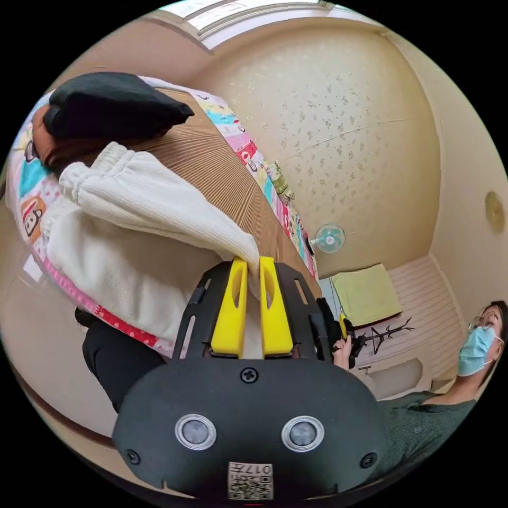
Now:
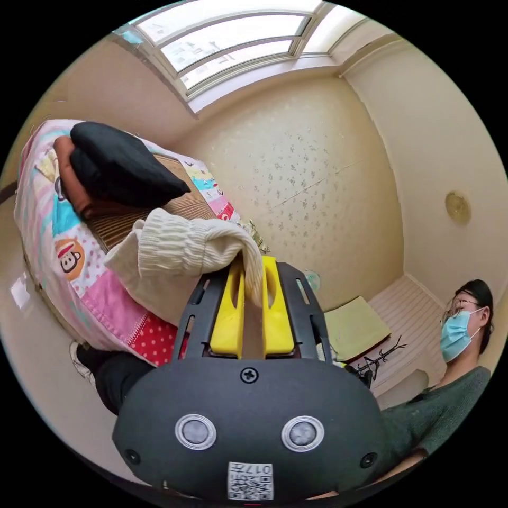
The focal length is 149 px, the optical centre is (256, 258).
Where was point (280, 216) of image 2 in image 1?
[310, 161]
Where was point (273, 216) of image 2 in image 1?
[303, 159]
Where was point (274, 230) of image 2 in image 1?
[302, 176]
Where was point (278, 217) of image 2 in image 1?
[307, 161]
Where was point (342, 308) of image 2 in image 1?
[360, 271]
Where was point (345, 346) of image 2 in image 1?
[355, 312]
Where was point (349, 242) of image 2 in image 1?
[382, 203]
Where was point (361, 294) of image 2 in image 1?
[382, 262]
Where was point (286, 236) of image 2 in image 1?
[314, 183]
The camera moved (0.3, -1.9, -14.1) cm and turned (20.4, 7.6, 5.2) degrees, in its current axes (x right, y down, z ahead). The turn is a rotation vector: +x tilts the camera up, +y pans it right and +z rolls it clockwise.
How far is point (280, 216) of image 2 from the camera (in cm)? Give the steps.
In image 1: (310, 161)
Lens distortion: too large to triangulate
Depth ≈ 206.1 cm
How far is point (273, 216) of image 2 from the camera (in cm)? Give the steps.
In image 1: (303, 159)
Lens distortion: too large to triangulate
Depth ≈ 206.0 cm
